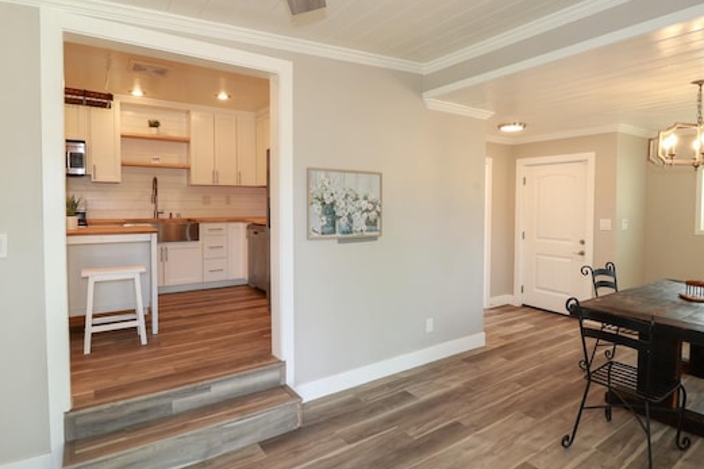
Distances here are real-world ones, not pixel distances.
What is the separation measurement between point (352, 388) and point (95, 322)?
2.32 metres

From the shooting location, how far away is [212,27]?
261cm

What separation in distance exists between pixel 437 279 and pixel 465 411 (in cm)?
125

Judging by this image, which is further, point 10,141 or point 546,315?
point 546,315

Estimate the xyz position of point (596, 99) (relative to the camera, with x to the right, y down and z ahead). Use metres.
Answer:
(2.28, -1.26, 3.57)

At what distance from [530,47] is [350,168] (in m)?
1.54

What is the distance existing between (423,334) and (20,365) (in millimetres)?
2975

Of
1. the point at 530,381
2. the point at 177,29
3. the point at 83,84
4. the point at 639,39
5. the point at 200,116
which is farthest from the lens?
the point at 200,116

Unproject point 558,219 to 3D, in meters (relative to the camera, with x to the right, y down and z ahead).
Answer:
(2.92, -0.21, 5.46)

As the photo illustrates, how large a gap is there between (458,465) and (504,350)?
2.05 meters

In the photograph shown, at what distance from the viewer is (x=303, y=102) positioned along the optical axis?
2958 mm

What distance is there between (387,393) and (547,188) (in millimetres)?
3976

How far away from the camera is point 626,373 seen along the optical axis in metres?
2.64

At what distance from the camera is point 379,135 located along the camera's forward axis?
3346 millimetres

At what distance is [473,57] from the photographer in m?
3.00

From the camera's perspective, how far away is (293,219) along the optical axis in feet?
9.77

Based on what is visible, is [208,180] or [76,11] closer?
[76,11]

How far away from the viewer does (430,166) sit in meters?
3.71

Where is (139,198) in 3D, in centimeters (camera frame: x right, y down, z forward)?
(-304, -53, 573)

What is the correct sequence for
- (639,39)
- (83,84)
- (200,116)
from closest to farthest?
(639,39) < (83,84) < (200,116)

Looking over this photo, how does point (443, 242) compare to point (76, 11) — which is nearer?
point (76, 11)

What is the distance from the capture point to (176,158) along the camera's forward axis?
5930 millimetres

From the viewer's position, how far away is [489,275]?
5.88 meters
